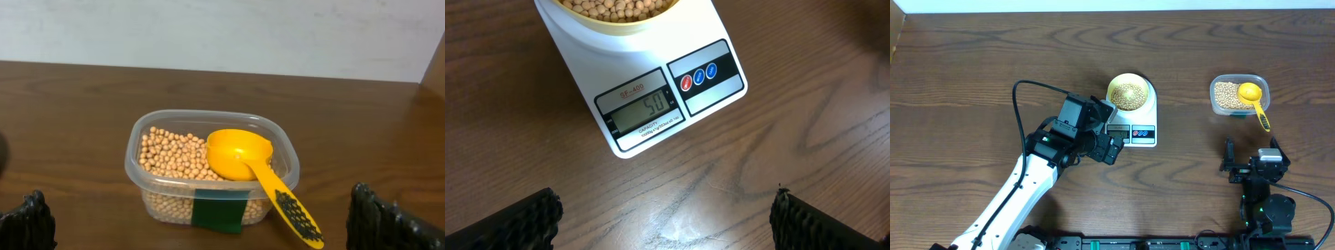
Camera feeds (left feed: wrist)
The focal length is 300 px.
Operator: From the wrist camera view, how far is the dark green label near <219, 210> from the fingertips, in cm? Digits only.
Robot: 17.8
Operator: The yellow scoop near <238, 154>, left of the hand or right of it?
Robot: right
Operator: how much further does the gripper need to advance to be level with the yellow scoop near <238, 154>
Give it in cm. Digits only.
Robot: 16.6
